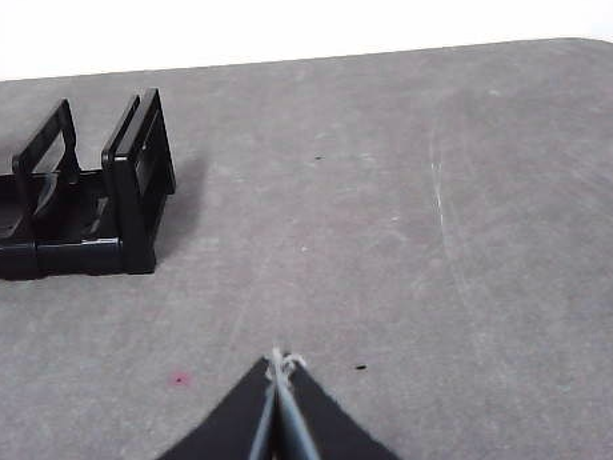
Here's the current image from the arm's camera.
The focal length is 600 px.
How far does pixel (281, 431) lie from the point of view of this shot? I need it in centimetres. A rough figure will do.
11 cm

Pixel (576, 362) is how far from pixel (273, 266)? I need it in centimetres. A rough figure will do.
17 cm

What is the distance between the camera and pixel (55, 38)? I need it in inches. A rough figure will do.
28 in

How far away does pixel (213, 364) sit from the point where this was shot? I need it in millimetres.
297 mm

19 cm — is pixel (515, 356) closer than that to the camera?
no

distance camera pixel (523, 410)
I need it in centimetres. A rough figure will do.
27 cm

